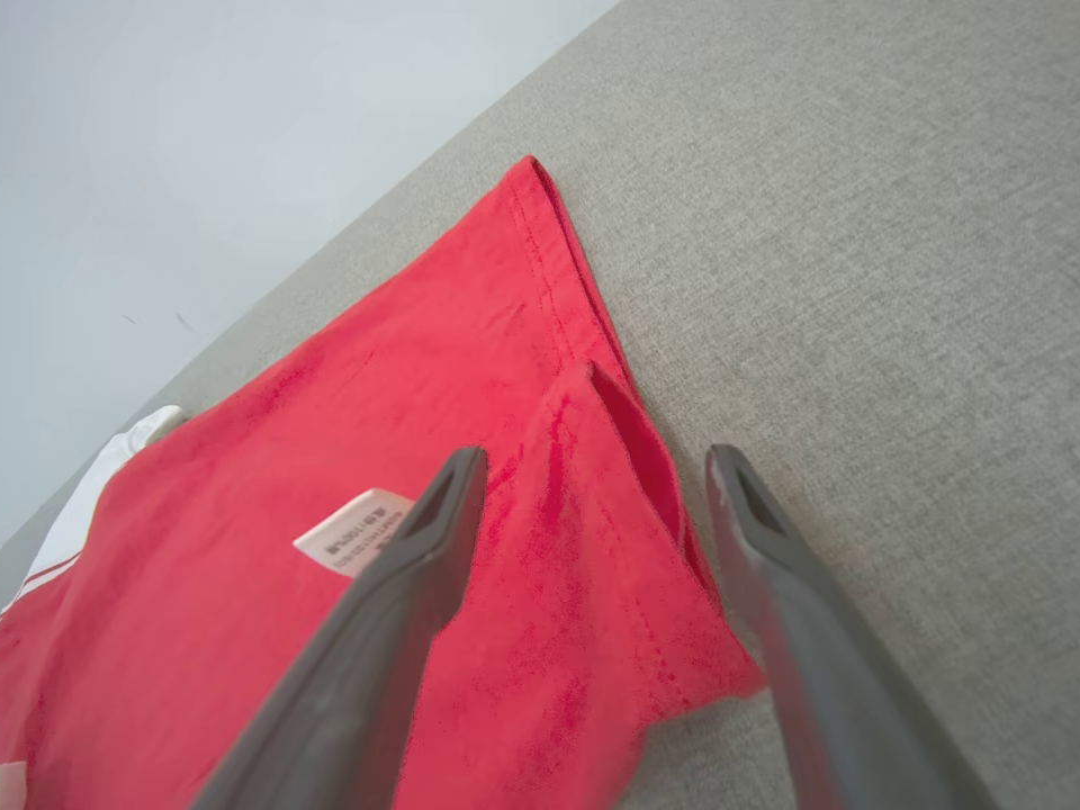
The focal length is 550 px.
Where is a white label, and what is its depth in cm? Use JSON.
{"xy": [354, 529], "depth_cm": 13.1}
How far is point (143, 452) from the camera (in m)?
0.289
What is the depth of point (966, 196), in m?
0.134
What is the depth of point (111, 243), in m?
0.491
